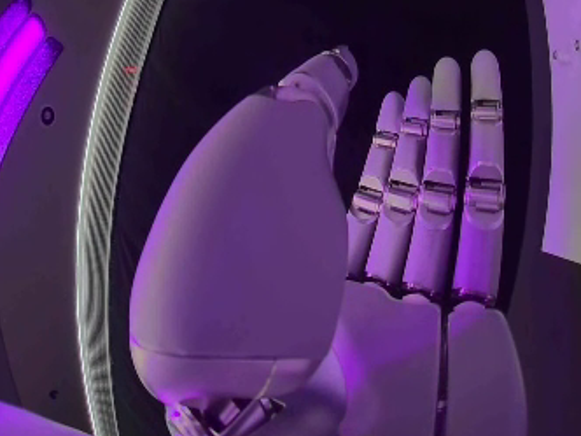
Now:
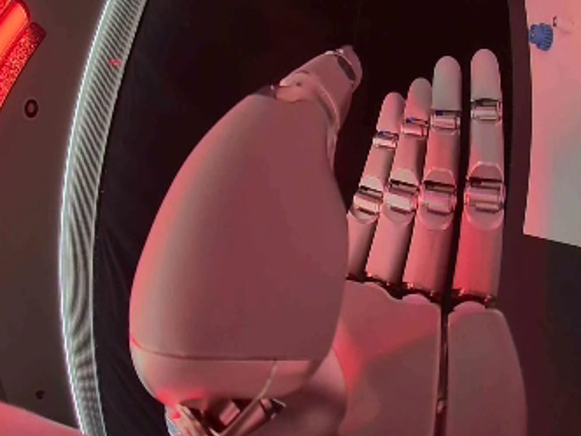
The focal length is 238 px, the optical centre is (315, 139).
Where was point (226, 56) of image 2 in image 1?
[242, 65]
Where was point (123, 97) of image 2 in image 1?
[139, 104]
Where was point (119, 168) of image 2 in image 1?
[136, 175]
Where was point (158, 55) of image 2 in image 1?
[173, 63]
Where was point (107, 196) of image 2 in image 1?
[124, 204]
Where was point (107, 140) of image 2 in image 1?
[123, 148]
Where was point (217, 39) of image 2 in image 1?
[233, 47]
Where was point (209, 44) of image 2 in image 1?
[224, 53]
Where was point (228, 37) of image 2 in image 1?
[243, 46]
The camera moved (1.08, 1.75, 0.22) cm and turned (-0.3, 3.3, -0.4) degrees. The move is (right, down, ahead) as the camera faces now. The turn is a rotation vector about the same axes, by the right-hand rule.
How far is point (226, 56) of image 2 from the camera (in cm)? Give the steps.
In image 1: (242, 65)
Lens distortion: too large to triangulate
Estimated depth ≈ 83.1 cm
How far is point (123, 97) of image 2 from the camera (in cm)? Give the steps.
In image 1: (139, 104)
Lens distortion: too large to triangulate
Estimated depth ≈ 110.0 cm
